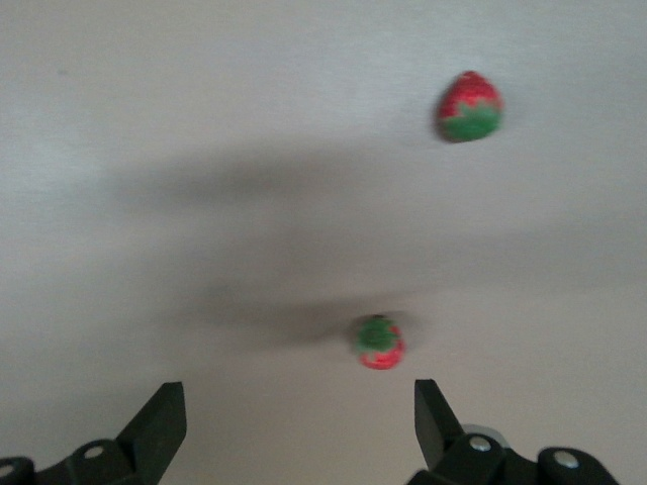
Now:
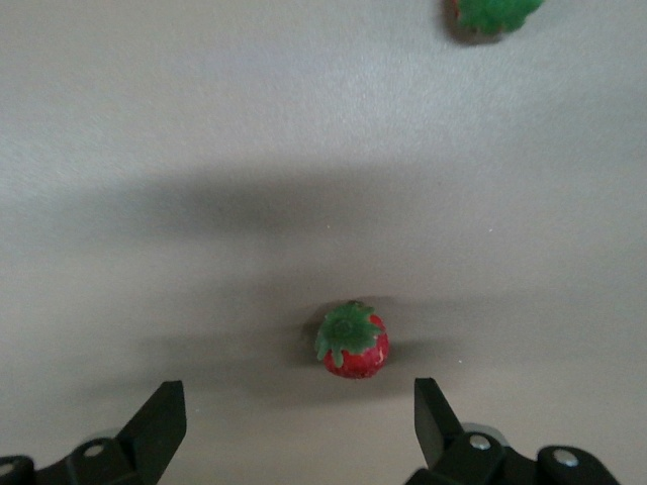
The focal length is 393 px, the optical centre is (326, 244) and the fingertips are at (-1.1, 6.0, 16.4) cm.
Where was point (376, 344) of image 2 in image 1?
[393, 346]
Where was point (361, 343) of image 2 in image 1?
[382, 346]
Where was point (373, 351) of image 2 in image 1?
[391, 351]
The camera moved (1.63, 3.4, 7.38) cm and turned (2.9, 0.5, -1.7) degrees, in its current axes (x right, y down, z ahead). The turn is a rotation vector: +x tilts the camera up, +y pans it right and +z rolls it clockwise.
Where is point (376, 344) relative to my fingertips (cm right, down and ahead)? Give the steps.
Match in image 1: (393, 346)
Lens distortion: small
Corrected for the turn = (393, 346) rotated by (-2.9, -0.5, 1.7) degrees = (387, 369)
Parallax in y = 369 - 344 = 25 px
Pixels from centre = 369 - 244 = 125 px
Depth = (focal length * move down - pixels from centre * move ahead) / parallax = (393 * 3.4 - 125 * 7.38) / 25 = (1336.2 - 922.5) / 25 = 413.7 / 25 = 16.5 cm
Right of the camera = (x - centre x) * depth / focal length = (376 - 326) * 16.5 / 393 = 2.1 cm
Down from the camera = (y - centre y) * depth / focal length = (344 - 244) * 16.5 / 393 = 4.2 cm
From the fingertips = (right, down, depth) - fingertips = (2.1, 4.2, 16.5) - (-1.1, 6.0, 16.4) = (3.2, -1.8, 0.1) cm
Between the fingers? maybe
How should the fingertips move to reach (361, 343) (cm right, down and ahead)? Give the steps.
Match in image 1: (382, 346)
Lens distortion: small
Corrected for the turn = (382, 346) rotated by (-2.9, -0.5, 1.7) degrees = (376, 369)
Parallax in y = 369 - 343 = 26 px
Pixels from centre = 369 - 244 = 125 px
Depth = (focal length * move down - pixels from centre * move ahead) / parallax = (393 * 3.4 - 125 * 7.38) / 26 = (1336.2 - 922.5) / 26 = 413.7 / 26 = 15.9 cm
Right of the camera = (x - centre x) * depth / focal length = (361 - 326) * 15.9 / 393 = 1.4 cm
Down from the camera = (y - centre y) * depth / focal length = (343 - 244) * 15.9 / 393 = 4.0 cm
From the fingertips = (right, down, depth) - fingertips = (1.4, 4.0, 15.9) - (-1.1, 6.0, 16.4) = (2.5, -2.0, -0.5) cm
Between the fingers? no
